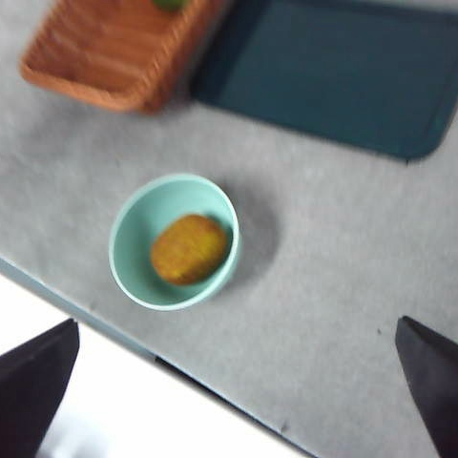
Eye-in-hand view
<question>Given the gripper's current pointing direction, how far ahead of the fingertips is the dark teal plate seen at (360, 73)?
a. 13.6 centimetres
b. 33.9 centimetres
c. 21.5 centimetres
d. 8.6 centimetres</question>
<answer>b</answer>
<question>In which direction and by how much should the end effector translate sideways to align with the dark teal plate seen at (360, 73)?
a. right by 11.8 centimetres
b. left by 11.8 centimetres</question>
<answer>a</answer>
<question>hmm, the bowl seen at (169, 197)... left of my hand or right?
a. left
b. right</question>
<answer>a</answer>
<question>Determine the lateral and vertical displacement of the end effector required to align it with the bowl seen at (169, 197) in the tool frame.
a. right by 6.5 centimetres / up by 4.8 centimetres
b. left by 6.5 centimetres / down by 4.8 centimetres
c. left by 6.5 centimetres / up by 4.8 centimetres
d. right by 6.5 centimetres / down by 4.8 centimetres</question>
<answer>b</answer>
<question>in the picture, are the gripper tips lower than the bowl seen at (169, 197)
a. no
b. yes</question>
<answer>b</answer>
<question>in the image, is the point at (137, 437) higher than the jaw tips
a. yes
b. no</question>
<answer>b</answer>
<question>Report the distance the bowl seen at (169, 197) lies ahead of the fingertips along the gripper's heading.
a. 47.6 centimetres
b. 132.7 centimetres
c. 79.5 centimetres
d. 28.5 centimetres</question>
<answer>d</answer>
